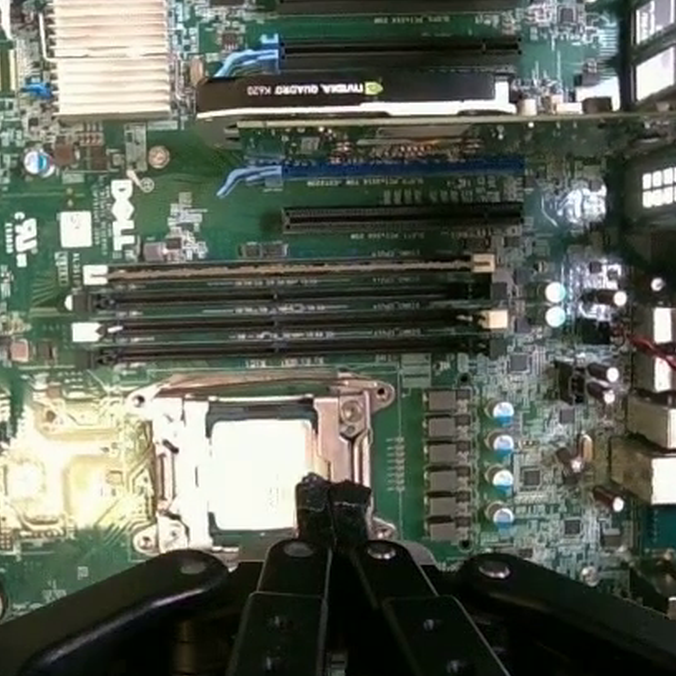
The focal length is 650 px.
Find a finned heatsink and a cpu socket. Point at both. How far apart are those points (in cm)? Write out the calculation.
Finned heatsink: at (106, 37), depth ≈ 23.4 cm
Cpu socket: at (236, 443), depth ≈ 24.5 cm
Offset in the image plane ≈ 15.5 cm
Depth offset = 24.5 - 23.4 = 1.1 cm
Distance = sqrt(offset in the image plane^2 + depth offset^2) = sqrt(15.5^2 + 1.1^2) = 15.5 cm
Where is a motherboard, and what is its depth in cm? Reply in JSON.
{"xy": [224, 267], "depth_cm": 24.2}
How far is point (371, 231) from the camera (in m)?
0.247
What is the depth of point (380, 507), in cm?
25.5
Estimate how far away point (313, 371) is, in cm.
25.0
